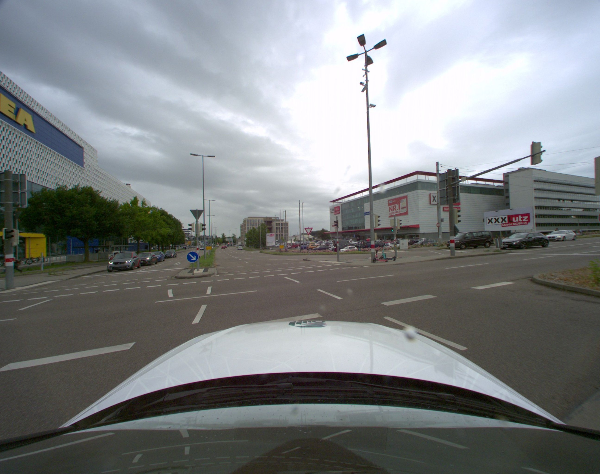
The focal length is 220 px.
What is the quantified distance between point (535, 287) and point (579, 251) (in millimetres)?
14831

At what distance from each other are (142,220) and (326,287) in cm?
5836

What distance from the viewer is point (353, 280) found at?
853 cm

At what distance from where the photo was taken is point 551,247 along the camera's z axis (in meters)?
18.8

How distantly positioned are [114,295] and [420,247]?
109ft

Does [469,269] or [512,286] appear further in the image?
[469,269]

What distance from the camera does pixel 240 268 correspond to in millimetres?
16146

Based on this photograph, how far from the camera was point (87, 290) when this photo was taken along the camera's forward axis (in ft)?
32.5

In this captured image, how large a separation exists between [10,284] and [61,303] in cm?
1332

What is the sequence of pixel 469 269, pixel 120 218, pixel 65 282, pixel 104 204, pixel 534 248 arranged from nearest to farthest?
1. pixel 469 269
2. pixel 65 282
3. pixel 534 248
4. pixel 104 204
5. pixel 120 218

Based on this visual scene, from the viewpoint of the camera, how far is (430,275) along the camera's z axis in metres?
8.69

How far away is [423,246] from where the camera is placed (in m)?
33.7

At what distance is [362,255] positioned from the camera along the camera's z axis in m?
25.6

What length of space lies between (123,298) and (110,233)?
1391 inches

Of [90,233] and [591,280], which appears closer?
[591,280]

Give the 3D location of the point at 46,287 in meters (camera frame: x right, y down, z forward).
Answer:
(-14.00, 2.77, 12.21)

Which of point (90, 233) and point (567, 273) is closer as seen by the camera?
point (567, 273)

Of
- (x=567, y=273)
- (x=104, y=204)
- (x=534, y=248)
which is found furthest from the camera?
(x=104, y=204)

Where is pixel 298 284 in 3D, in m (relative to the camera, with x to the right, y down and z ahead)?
(-0.19, 1.77, 8.32)

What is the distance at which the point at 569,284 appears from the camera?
5413 mm

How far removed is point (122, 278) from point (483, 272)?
19.2 meters

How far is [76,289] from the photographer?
1051 cm

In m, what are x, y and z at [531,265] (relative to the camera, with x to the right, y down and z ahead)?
(9.77, 1.26, 9.66)
